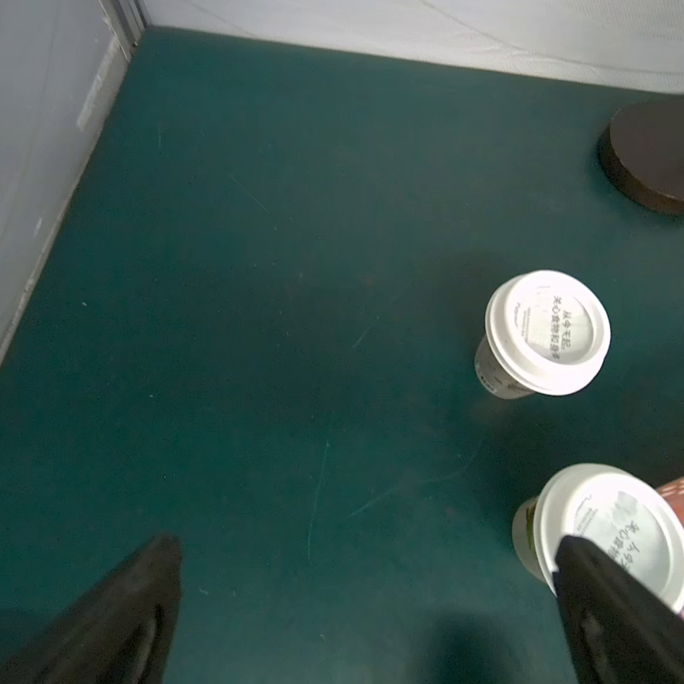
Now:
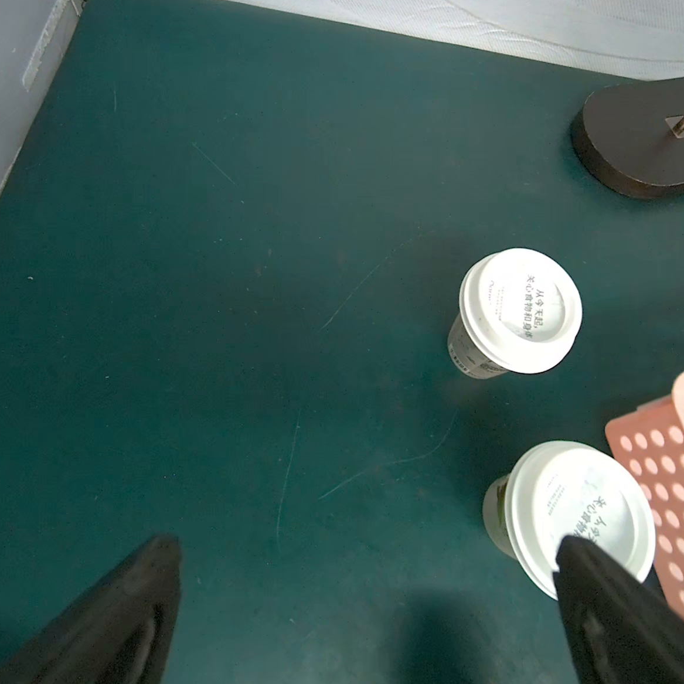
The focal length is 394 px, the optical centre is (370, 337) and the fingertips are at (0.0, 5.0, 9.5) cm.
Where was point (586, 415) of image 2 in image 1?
[617, 438]
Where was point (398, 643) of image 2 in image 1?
[427, 665]
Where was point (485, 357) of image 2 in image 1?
[511, 379]
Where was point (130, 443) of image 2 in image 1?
[171, 458]
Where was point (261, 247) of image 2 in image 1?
[293, 270]
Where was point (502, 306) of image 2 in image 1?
[528, 328]
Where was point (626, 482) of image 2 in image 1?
[660, 508]
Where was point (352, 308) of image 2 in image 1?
[380, 328]
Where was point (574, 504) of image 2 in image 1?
[605, 528]
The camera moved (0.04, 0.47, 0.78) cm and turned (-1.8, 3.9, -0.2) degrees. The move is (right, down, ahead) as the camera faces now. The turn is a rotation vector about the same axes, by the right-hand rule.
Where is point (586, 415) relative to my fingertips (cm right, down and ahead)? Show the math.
Same point in image 1: (617, 438)
Lens distortion: small
Corrected for the turn = (617, 438) rotated by (1.8, -3.9, 0.2) degrees = (579, 422)
Disparity in x = 579 − 586 = -7 px, too small to triangulate
Estimated depth ≈ 29.3 cm
Right of the camera ≈ 16.2 cm
Down from the camera ≈ 5.4 cm
Offset = (right, down, depth) − fingertips = (16.2, 5.4, 29.3) − (0.0, 5.0, 9.5) = (16.2, 0.4, 19.8) cm
Between the fingers? no
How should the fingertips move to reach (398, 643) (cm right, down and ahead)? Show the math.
Same point in image 1: (427, 665)
Lens distortion: small
Corrected for the turn = (427, 665) rotated by (1.8, -3.9, 0.2) degrees = (398, 642)
Disparity in y = 642 − 643 = -1 px, too small to triangulate
Estimated depth ≈ 22.9 cm
Right of the camera ≈ 1.6 cm
Down from the camera ≈ 16.7 cm
Offset = (right, down, depth) − fingertips = (1.6, 16.7, 22.9) − (0.0, 5.0, 9.5) = (1.6, 11.7, 13.4) cm
Between the fingers? no
